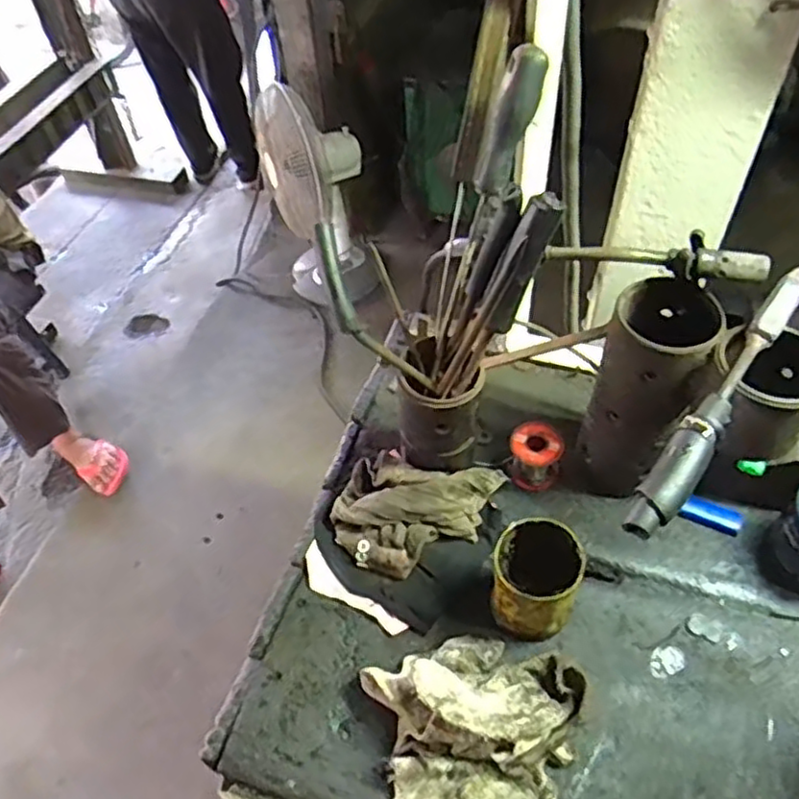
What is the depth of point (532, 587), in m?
0.593
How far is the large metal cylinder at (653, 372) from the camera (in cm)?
67.2
